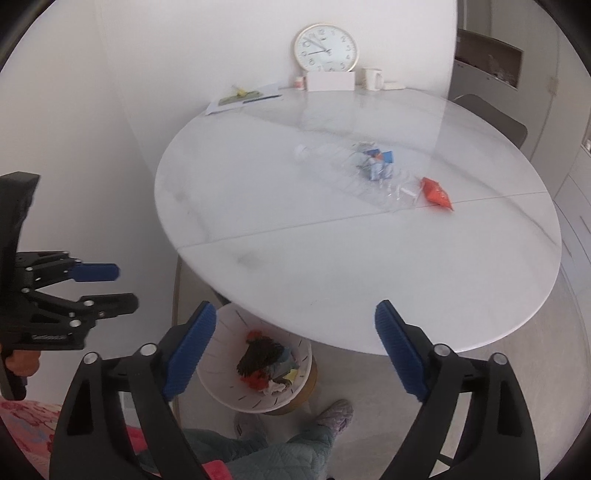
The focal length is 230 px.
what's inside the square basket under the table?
the basket is actually round, and it has some dark, red and other coloured items in it.
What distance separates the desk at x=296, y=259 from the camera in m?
roughly 0.301 metres
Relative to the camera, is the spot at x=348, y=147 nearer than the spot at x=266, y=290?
no
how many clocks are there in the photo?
there's just one clock.
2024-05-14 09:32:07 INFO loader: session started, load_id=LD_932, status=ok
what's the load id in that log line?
the load id is LD_932.
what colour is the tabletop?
the tabletop is white.
